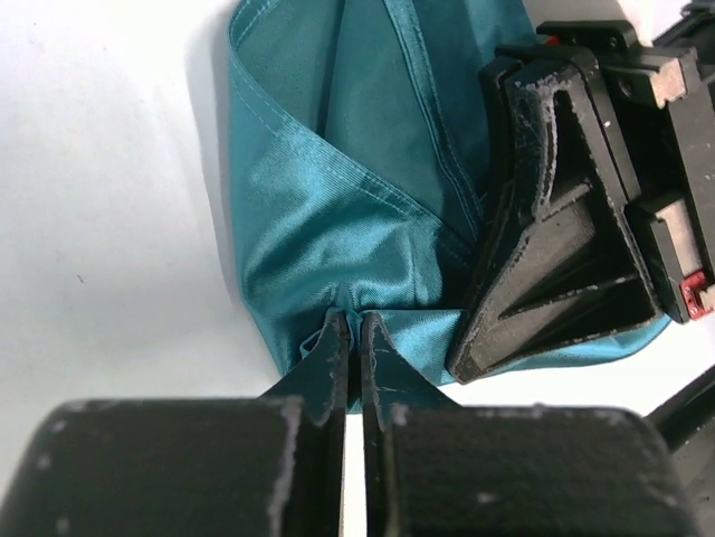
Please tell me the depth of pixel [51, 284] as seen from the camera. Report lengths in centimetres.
12.1 centimeters.
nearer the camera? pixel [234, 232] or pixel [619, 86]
Pixel [619, 86].
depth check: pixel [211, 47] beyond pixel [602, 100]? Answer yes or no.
Yes.
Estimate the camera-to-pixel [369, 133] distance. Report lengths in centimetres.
15.4 centimeters.
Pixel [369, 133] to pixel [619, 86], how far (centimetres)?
7.7 centimeters.
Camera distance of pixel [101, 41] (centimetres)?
12.2 centimeters.
